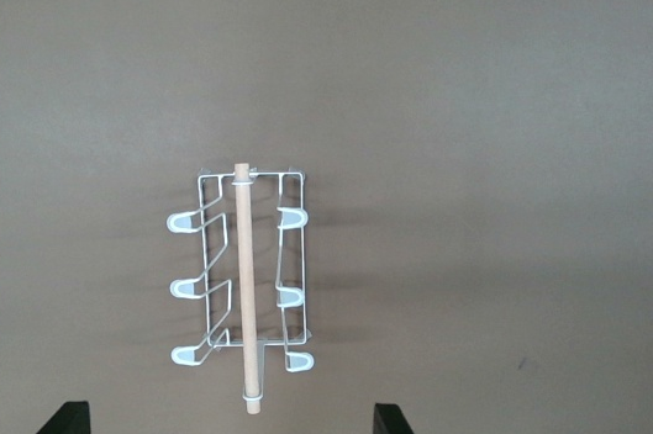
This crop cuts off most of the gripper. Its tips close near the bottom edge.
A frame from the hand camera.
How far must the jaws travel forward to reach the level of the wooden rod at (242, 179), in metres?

Around 0.287 m

